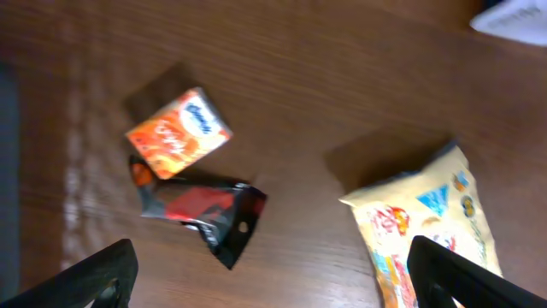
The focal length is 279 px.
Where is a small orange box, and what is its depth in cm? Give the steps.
Position in the image: (178, 133)
Edges: (145, 158), (215, 109)
Span in the image = √((215 − 145)² + (158 − 109)²) = 85 px
Real span ≈ 7.6 cm
Depth = focal length × real span / span in the image = 279 × 7.6 / 85 = 24.9 cm
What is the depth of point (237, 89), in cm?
26.2
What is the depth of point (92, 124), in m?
0.265
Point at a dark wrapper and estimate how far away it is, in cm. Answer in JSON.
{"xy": [201, 209], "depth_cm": 25.5}
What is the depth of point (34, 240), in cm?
29.4
